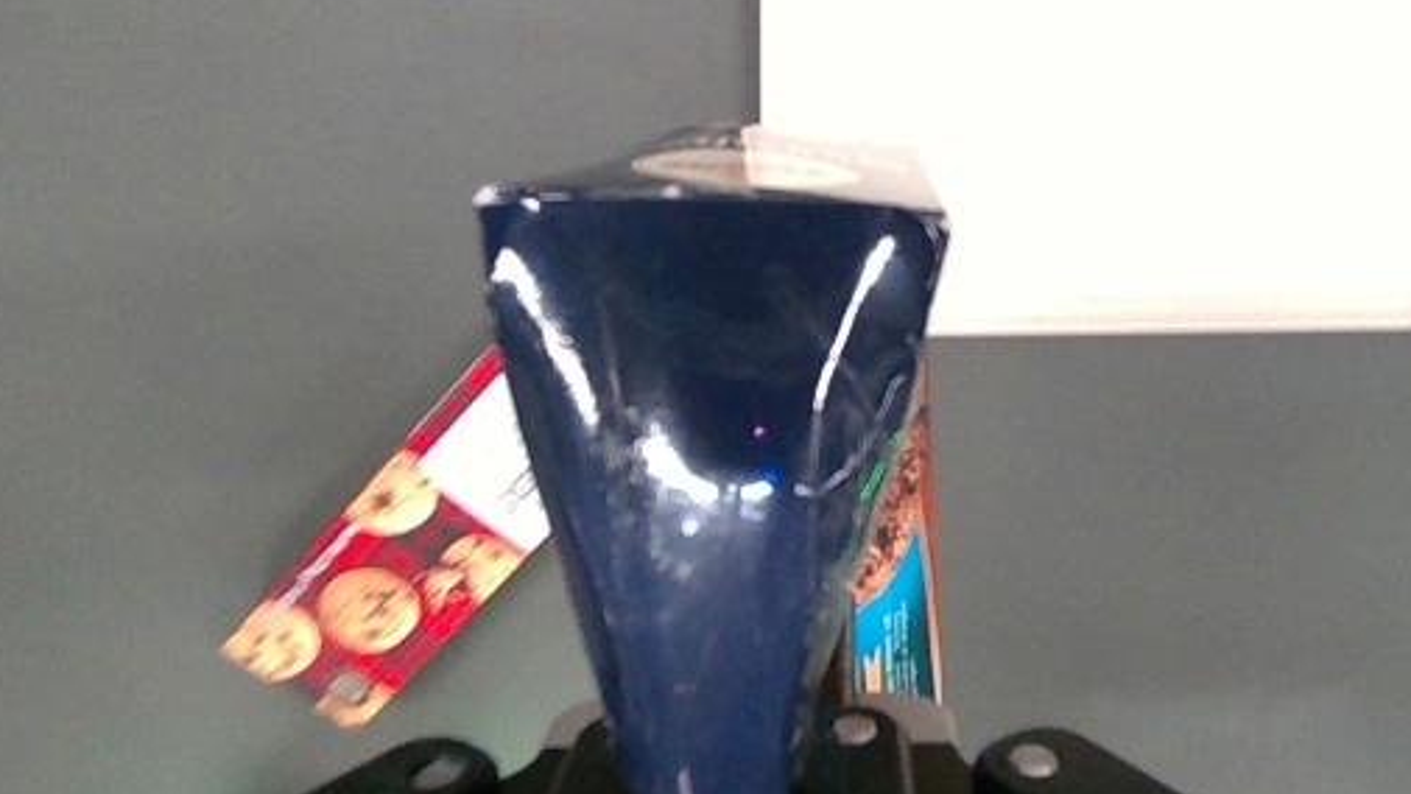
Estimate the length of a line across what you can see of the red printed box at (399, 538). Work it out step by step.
Actual size ≈ 7.6 cm
Edge pixels: (354, 498), (479, 610)
Size in pixels = √((479 − 354)² + (610 − 498)²) = 168 px
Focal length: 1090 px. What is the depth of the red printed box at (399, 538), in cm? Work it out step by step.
Depth = focal length × actual size / size in pixels = 1090 × 7.6 / 168 = 49.3 cm
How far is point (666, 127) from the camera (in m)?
0.482
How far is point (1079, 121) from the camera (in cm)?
49.7
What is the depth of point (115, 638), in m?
0.523
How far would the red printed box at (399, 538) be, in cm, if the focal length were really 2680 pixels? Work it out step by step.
Depth = focal length × actual size / size in pixels = 2680 × 7.6 / 168 = 121.2 cm
